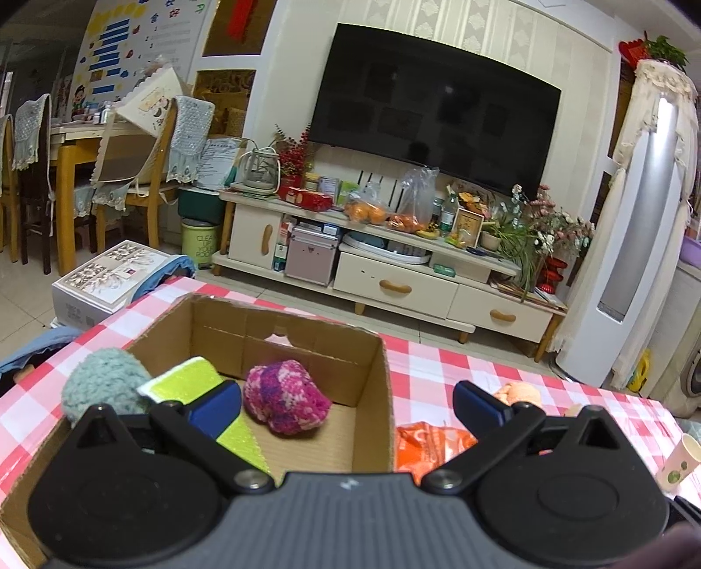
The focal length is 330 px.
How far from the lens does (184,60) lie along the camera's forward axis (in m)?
1.348

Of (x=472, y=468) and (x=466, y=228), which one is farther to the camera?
(x=466, y=228)

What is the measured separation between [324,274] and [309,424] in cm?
115.8

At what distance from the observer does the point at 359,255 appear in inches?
54.17

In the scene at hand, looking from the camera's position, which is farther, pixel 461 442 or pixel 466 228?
pixel 466 228

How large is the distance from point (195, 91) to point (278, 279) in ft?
4.202

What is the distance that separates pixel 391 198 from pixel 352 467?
1462 millimetres

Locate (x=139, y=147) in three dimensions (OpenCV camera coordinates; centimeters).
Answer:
(-98.7, -75.3, 117.8)

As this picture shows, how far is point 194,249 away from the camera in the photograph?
59.91 inches

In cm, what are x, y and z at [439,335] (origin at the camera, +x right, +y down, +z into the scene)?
(42.2, 13.3, 148.4)

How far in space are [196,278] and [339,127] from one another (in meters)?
1.006

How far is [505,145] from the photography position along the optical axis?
51.70 inches

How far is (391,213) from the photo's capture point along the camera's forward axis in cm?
138.2

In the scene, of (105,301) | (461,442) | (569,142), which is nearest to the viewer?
(461,442)

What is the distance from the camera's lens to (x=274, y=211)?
4.525ft

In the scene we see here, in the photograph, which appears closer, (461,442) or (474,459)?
(474,459)

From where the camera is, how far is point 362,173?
60.15 inches

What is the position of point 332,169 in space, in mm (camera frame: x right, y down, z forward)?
(-81, -684, 1536)

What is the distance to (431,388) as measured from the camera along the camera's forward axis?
0.430 metres

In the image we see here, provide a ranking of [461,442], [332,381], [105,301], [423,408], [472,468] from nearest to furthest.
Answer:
1. [472,468]
2. [461,442]
3. [332,381]
4. [423,408]
5. [105,301]

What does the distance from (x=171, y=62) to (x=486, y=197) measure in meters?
2.017

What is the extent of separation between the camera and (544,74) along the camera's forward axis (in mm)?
1151

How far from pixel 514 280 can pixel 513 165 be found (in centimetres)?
57.1
